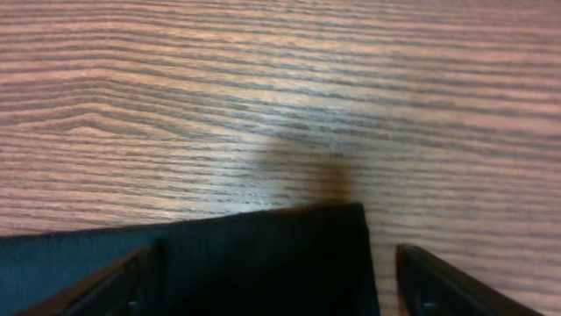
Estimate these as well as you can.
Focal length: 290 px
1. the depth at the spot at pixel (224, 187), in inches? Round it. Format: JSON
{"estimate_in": 4}
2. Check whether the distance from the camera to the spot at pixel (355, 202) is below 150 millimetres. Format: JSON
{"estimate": true}
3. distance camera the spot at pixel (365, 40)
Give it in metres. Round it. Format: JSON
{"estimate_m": 0.11}
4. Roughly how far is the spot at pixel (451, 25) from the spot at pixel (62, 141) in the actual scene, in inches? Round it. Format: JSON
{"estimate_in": 6}
